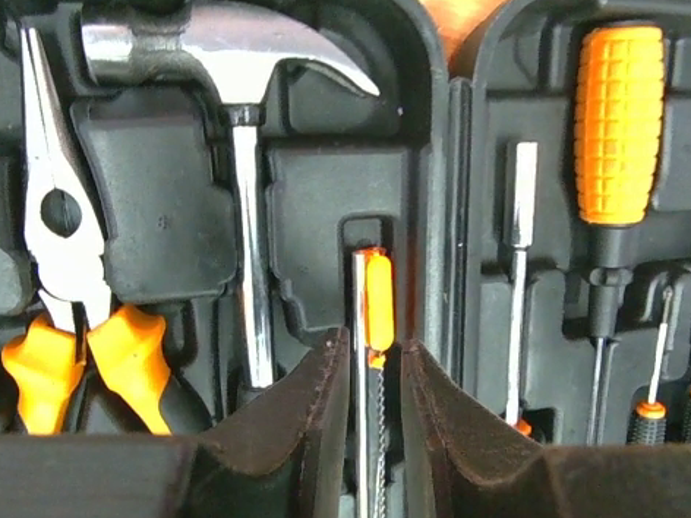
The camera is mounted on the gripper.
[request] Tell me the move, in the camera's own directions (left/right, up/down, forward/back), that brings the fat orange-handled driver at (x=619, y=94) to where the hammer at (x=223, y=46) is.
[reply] 11.5 centimetres left; 0.0 centimetres up; 3.6 centimetres back.
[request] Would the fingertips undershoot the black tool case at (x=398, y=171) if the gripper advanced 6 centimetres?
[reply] No.
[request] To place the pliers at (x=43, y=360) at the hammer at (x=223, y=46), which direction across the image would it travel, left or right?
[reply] Right.
